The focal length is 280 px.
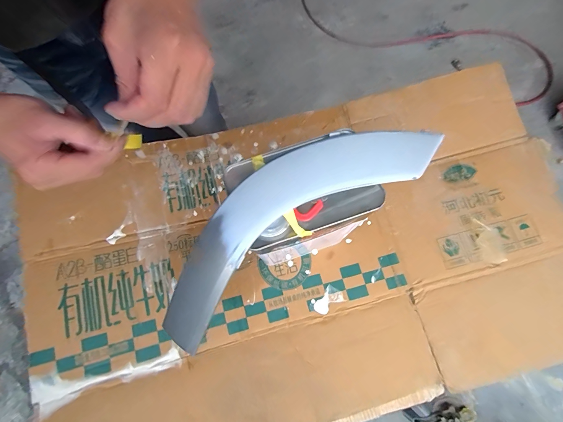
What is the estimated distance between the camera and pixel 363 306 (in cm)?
52.7

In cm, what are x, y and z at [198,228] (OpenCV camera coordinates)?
(-16.5, 3.5, 55.7)

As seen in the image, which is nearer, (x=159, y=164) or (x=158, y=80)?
(x=158, y=80)

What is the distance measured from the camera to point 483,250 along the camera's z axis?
1.744 feet

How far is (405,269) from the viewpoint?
534mm

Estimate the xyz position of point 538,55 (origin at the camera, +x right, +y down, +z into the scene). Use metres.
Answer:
(1.246, -0.756, 1.348)

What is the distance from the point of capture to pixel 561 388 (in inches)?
39.59

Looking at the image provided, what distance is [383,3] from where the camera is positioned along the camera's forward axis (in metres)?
1.41

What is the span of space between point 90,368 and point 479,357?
67.0 centimetres

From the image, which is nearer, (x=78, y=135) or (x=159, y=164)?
(x=78, y=135)

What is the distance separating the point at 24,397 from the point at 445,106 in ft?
5.30

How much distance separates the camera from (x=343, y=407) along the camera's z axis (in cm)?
47.8

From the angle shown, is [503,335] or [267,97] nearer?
[503,335]

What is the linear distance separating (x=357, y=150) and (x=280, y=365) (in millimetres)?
405

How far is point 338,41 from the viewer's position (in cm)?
136.1

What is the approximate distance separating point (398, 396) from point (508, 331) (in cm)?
23.4

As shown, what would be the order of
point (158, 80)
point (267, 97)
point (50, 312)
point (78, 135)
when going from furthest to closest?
1. point (267, 97)
2. point (50, 312)
3. point (78, 135)
4. point (158, 80)

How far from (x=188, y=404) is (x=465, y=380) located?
0.48 metres

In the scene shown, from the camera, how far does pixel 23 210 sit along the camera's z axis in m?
0.51

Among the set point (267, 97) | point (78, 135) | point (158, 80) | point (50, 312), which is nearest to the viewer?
point (158, 80)

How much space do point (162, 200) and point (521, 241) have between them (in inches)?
27.64

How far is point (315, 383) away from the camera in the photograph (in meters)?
0.49

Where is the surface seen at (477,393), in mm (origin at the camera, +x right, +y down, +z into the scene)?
(718, 668, 1015)
